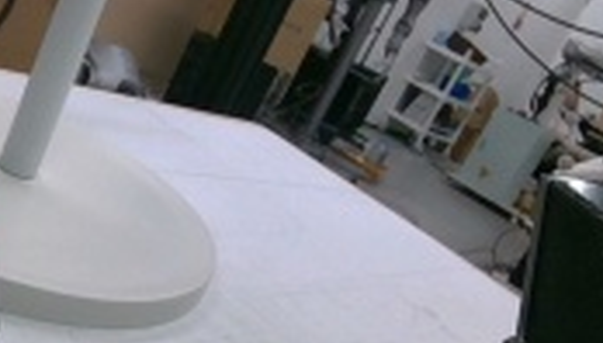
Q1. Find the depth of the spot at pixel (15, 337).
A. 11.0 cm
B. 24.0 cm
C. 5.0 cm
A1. B

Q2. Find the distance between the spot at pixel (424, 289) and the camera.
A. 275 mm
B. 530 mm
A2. B

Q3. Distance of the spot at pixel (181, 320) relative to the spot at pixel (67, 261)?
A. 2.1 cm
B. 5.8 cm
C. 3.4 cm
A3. B

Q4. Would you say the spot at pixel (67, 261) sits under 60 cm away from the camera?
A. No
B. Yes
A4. B

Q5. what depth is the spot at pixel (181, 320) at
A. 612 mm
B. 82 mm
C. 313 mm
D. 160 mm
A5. C

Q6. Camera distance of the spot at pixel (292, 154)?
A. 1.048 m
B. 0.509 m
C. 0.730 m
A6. C

